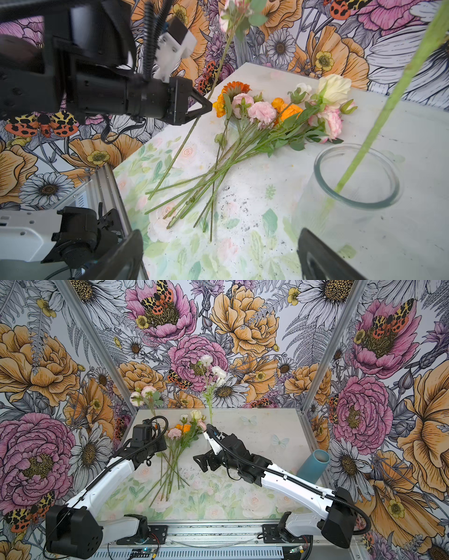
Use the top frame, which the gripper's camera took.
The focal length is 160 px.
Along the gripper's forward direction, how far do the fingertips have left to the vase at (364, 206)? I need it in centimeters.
3.6 centimeters
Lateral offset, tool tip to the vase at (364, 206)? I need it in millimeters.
right 125 millimeters
